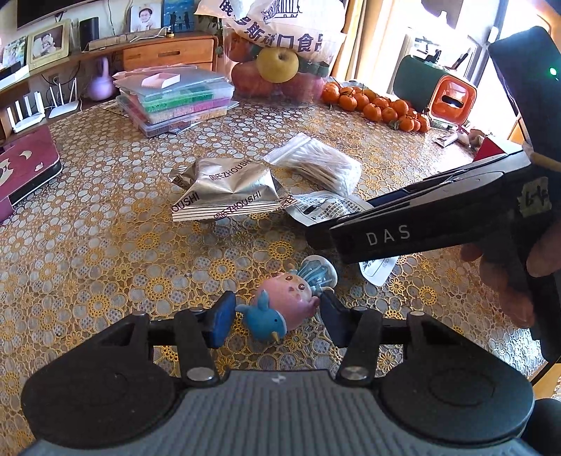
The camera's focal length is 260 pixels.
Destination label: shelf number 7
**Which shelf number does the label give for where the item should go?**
The item should go on shelf number 7.

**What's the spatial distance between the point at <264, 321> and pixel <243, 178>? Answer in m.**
0.113 m

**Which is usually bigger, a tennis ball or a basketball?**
A basketball

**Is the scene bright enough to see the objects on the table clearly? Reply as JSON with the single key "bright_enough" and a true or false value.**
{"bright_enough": true}

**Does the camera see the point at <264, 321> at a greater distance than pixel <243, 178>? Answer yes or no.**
no

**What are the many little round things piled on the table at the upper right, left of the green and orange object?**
Small orange fruits

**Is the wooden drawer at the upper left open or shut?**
The wooden drawer is shut.

